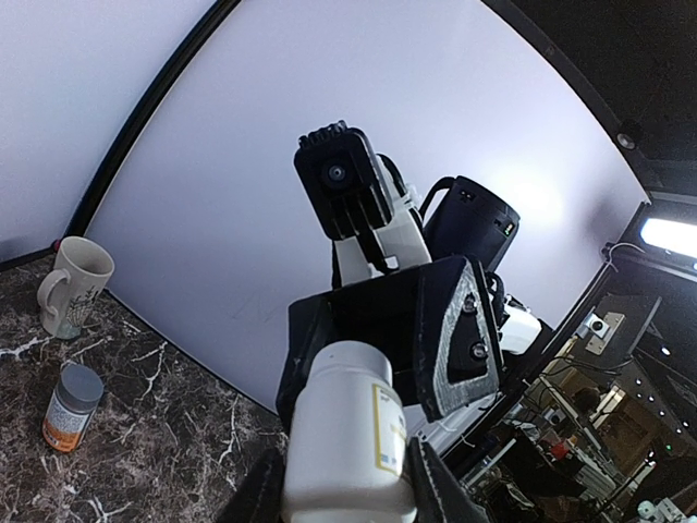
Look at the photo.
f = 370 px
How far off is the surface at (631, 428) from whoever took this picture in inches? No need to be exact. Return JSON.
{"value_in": 135}
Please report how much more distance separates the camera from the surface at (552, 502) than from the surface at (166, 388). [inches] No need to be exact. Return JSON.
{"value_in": 84}
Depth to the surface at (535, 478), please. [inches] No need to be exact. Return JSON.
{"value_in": 107}
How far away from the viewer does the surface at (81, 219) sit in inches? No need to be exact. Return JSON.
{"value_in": 26}
